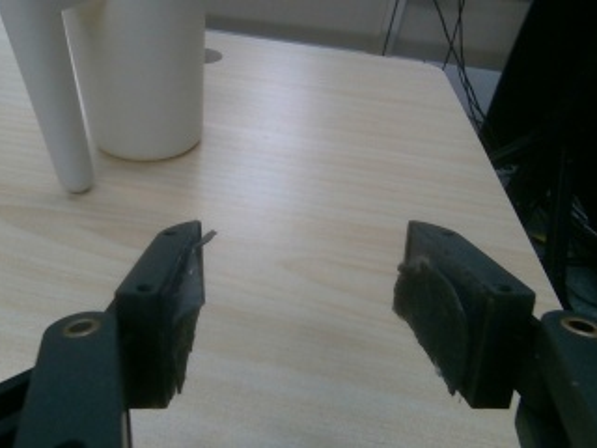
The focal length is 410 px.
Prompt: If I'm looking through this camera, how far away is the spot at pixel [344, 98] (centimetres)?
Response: 35.0

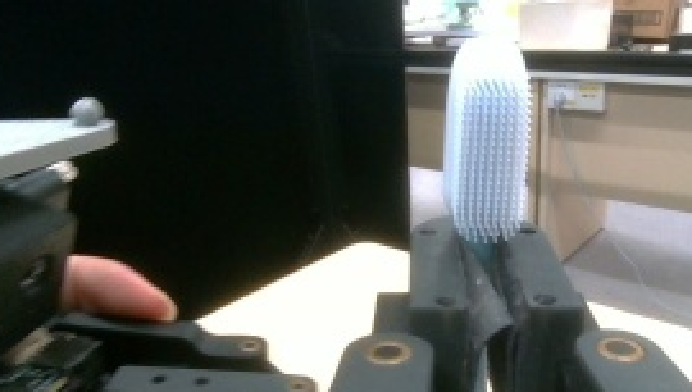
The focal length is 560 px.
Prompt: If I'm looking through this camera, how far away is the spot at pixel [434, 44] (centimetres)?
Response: 169.0

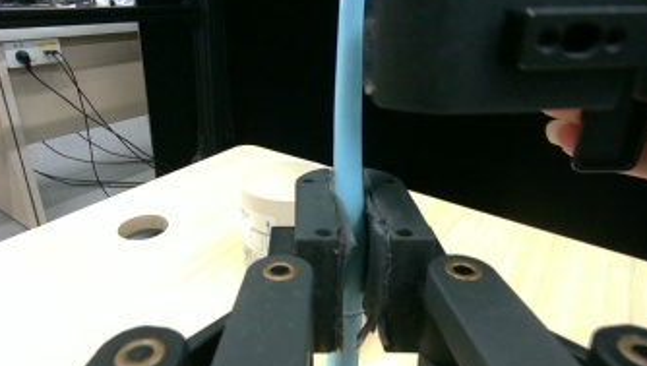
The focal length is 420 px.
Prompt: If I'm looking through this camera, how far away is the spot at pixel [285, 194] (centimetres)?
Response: 29.4

